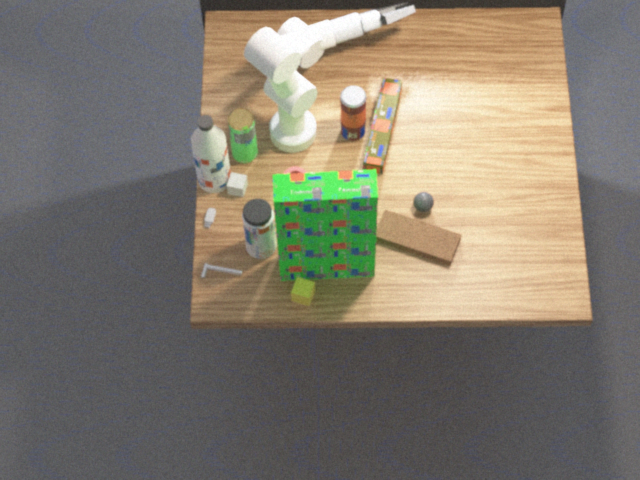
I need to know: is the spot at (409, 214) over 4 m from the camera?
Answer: Nope
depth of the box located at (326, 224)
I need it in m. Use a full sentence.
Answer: The estimated depth of the box located at (326, 224) from the camera is 2.56 m.
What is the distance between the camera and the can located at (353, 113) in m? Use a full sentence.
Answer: Looking through the camera, the can located at (353, 113) is about 2.82 m away.
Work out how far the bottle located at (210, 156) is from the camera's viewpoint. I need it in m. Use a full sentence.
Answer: From where the picture was taken, the bottle located at (210, 156) is about 2.73 m away.
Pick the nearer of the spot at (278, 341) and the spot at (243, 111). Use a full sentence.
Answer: Comparing the spot at (278, 341) and the spot at (243, 111), the smaller distance from the camera belongs to the spot at (243, 111).
